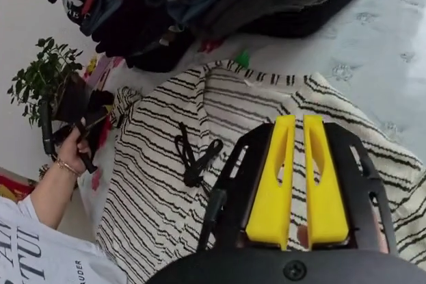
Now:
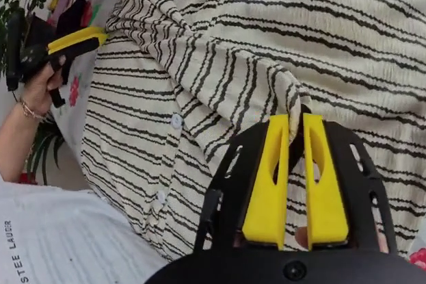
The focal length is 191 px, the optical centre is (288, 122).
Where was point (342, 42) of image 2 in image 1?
hidden
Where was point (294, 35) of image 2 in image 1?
hidden
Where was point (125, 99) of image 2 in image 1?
[134, 226]
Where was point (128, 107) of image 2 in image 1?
[135, 233]
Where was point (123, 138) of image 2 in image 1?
[130, 250]
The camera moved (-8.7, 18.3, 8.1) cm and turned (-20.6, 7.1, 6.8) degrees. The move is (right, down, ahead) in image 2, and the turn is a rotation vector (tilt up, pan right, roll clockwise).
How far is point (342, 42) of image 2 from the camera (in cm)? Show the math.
In image 1: hidden, so can't triangulate
Estimated depth: about 16.0 cm
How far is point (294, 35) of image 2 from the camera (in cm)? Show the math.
In image 1: hidden, so can't triangulate
Estimated depth: about 17.0 cm
